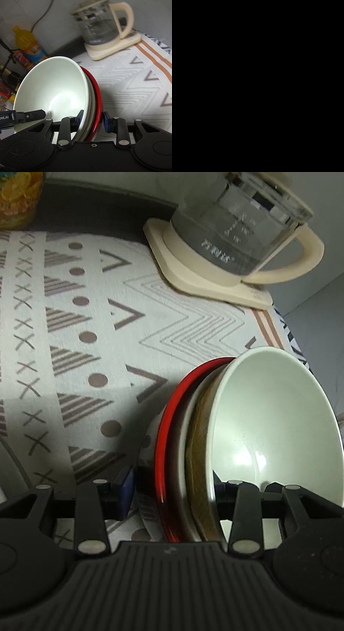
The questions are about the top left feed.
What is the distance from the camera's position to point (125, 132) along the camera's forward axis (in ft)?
0.215

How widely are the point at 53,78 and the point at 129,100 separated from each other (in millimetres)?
185

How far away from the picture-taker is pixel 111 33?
30.5 cm

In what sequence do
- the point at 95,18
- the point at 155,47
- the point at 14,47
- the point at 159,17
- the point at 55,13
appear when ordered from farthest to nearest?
the point at 159,17 → the point at 14,47 → the point at 55,13 → the point at 155,47 → the point at 95,18

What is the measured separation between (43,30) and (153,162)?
1.744 feet

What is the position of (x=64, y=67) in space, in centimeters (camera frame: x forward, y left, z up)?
(15.7, 3.3, 2.9)

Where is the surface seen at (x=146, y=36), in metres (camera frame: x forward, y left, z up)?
(0.334, -0.245, 0.207)

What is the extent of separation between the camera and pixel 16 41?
333 millimetres

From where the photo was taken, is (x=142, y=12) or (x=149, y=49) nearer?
(x=149, y=49)

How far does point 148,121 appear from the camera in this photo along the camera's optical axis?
192mm

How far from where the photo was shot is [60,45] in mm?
486

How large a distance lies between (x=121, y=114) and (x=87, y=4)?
350 mm

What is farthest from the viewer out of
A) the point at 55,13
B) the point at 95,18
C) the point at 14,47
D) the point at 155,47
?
the point at 14,47

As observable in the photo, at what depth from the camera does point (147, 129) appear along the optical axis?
69 millimetres

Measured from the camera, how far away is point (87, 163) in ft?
0.131

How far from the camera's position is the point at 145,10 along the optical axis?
403 mm

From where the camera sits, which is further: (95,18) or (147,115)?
(95,18)

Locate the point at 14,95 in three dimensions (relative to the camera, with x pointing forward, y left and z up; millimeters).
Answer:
(366, 310, -40)

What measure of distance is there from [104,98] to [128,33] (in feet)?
0.833

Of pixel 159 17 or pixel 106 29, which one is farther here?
pixel 159 17

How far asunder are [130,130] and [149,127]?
0.019 meters

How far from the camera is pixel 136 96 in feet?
0.778

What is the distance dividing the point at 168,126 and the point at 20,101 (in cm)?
31.2
